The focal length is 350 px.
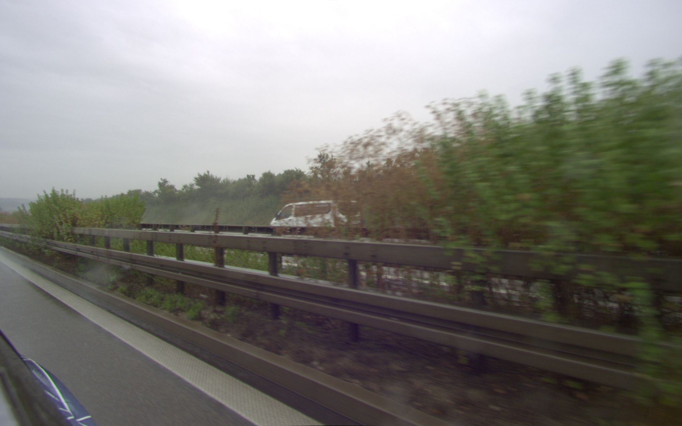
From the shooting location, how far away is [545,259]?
2267mm

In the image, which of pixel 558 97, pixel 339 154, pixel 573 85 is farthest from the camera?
pixel 339 154

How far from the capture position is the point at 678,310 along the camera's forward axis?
65.8 inches

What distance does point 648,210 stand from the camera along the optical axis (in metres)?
1.88

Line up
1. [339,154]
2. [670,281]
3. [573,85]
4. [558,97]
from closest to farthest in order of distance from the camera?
[670,281] → [573,85] → [558,97] → [339,154]

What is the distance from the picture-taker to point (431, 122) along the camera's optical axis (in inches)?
167

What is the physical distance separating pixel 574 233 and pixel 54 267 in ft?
38.8

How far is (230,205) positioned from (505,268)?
51.5 metres

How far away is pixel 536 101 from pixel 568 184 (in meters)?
0.63

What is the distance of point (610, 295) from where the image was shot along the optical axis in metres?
2.07

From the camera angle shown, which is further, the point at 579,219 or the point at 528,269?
the point at 528,269

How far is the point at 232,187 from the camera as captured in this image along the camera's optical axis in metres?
50.6

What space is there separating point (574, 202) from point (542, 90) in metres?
0.81

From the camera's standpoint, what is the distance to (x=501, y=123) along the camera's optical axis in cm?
306

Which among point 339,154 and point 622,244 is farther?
point 339,154

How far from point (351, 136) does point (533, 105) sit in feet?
8.29

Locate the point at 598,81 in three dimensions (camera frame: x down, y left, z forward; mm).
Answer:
(-762, -1578, 2127)

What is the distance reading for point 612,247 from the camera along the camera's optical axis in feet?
6.54

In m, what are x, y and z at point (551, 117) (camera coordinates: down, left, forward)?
(-0.64, -1.50, 2.45)

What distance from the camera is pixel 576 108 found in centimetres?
219

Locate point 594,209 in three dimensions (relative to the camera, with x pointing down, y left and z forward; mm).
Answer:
(-14, -1493, 2043)

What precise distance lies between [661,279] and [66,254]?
1368cm
